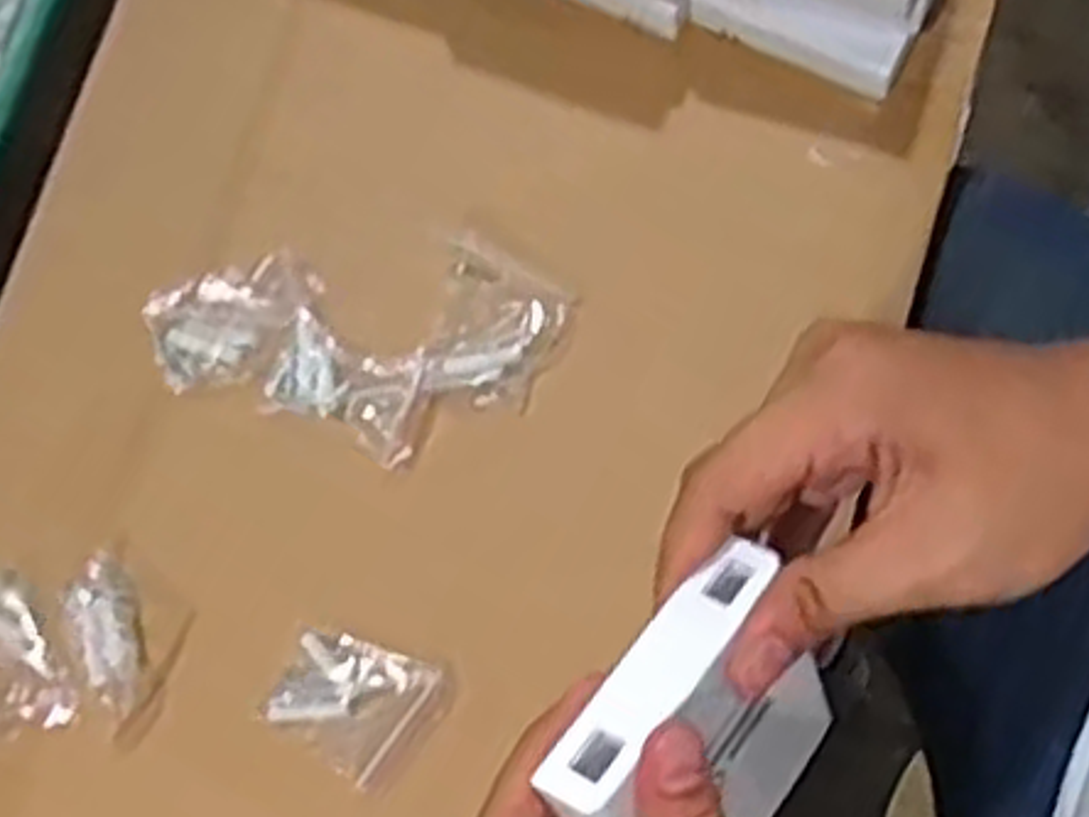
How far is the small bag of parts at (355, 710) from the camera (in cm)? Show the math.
Edges: (293, 651), (429, 725)
Real span ≈ 5.6 cm
Span in pixels = √((429 - 293)² + (725 - 651)²) = 155 px
Focal length ≈ 1430 px
Depth = focal length · real span / span in pixels = 1430 · 5.6 / 155 = 51.7 cm
